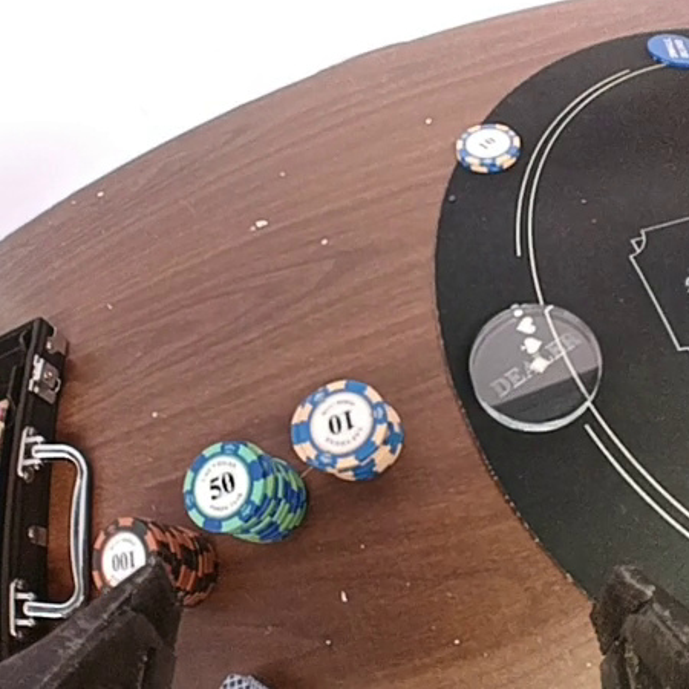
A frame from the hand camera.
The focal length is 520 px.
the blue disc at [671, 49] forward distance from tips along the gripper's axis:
32.4 cm.
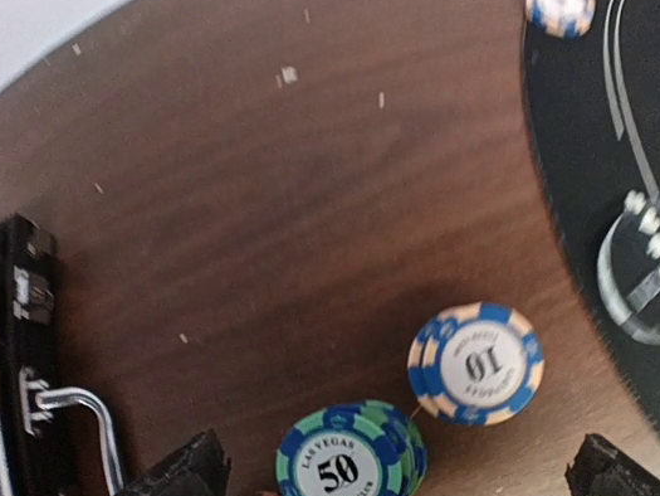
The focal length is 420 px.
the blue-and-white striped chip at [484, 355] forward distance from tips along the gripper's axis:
4.4 cm.
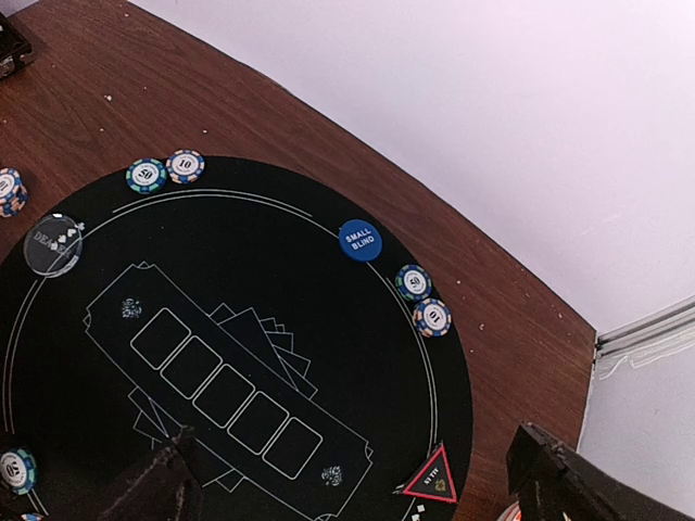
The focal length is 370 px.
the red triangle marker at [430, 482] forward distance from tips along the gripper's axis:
12.1 cm.
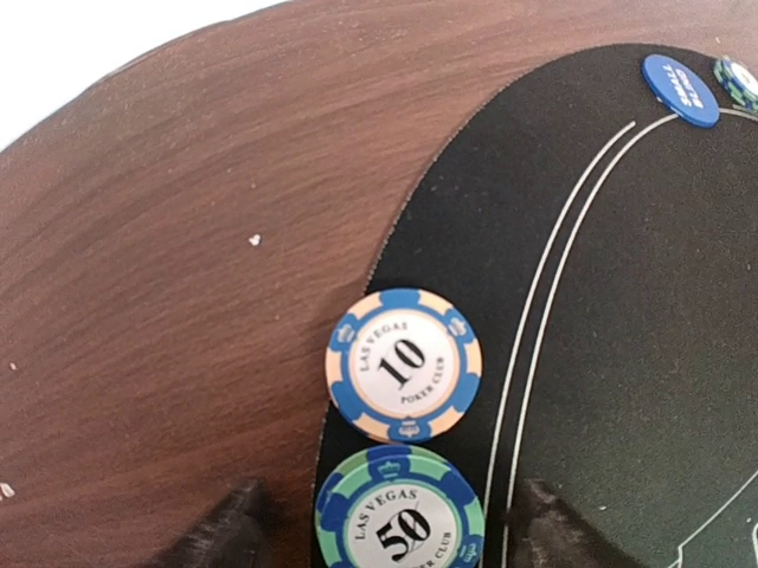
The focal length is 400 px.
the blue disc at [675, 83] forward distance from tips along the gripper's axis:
11.8 cm.
